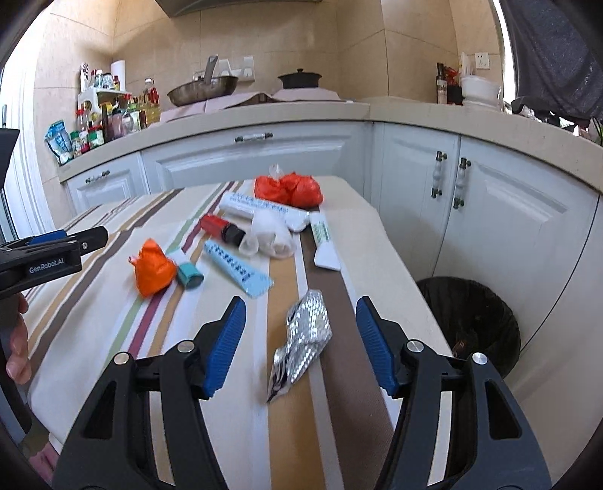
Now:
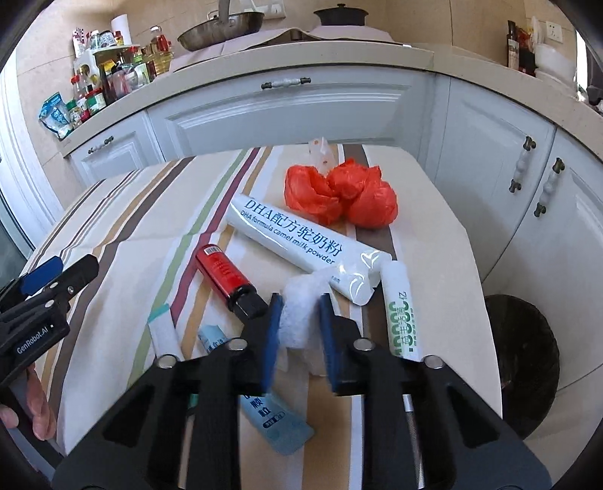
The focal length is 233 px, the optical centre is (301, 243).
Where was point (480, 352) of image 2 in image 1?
[381, 249]
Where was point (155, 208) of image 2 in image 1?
[160, 213]
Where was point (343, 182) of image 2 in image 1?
[287, 180]
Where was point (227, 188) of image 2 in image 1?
[214, 200]
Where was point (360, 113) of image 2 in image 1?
[311, 161]
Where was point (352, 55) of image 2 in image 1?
[304, 113]
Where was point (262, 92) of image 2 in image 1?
[234, 145]
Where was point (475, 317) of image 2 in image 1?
[376, 236]
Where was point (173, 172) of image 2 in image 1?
[169, 196]
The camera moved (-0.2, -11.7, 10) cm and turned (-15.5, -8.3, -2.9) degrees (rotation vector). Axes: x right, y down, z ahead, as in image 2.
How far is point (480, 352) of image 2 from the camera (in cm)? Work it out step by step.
Match in image 1: (381, 249)
Lens distortion: too large to triangulate
Depth by eye: about 10.3 cm
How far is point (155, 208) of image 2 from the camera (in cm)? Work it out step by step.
Match in image 1: (160, 213)
Lens distortion: too large to triangulate
Depth by eye: about 26.0 cm
